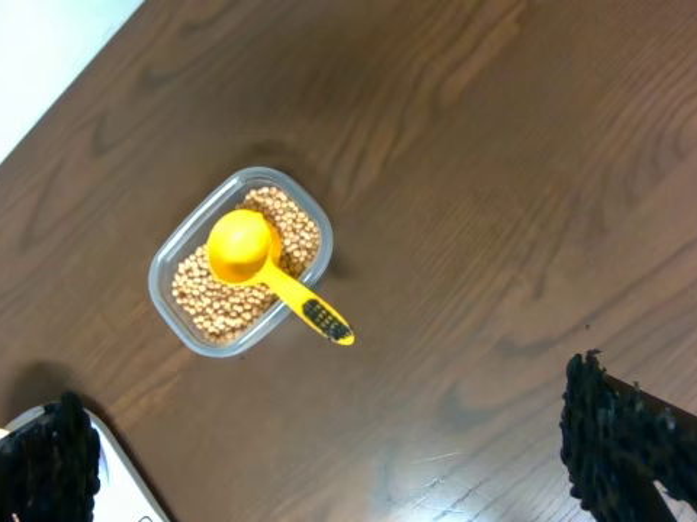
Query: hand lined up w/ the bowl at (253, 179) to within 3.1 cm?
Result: no
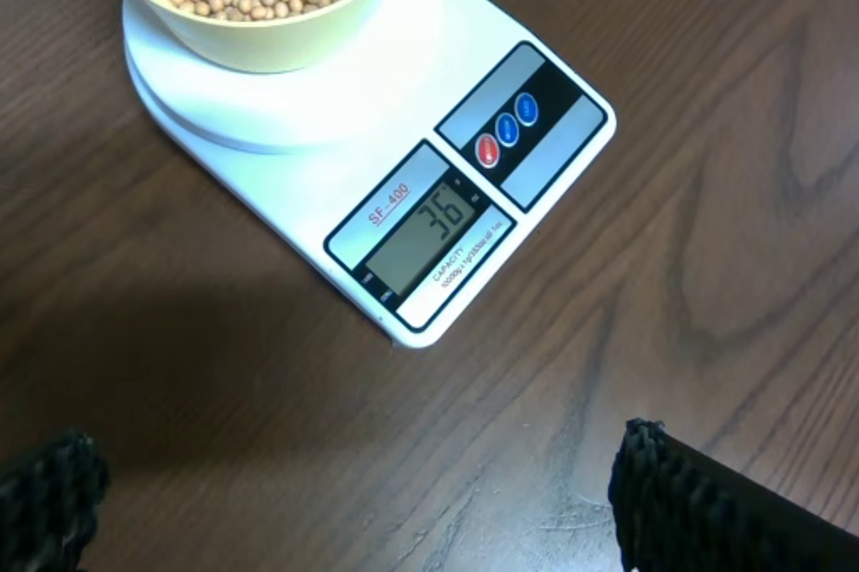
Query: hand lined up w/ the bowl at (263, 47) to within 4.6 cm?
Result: no
